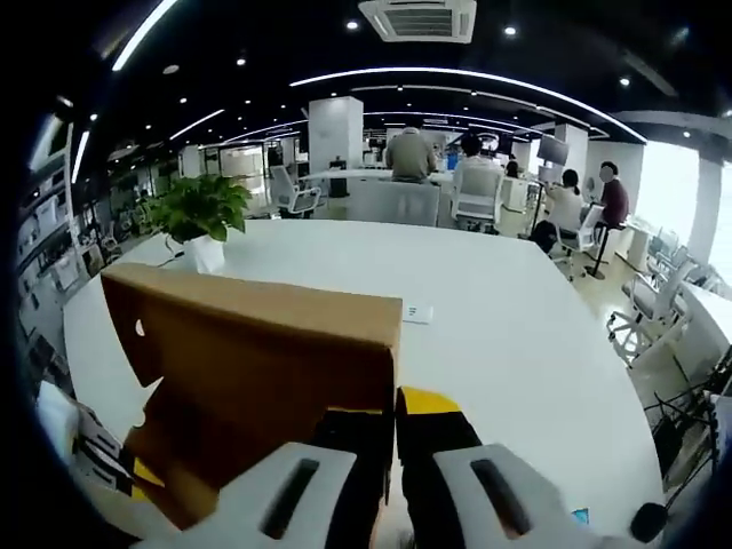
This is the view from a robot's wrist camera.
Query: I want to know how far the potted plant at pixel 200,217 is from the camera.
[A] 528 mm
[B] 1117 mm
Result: A
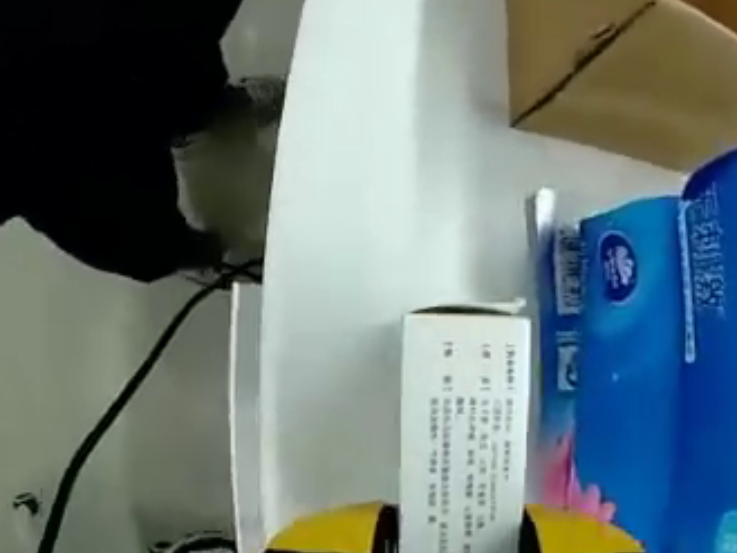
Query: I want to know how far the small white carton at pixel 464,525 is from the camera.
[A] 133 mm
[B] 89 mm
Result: B
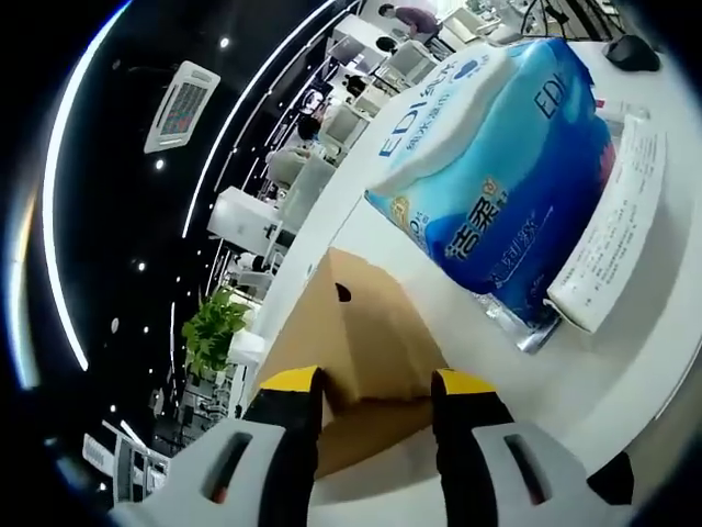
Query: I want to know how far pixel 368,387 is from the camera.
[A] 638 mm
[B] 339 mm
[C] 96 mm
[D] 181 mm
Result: C
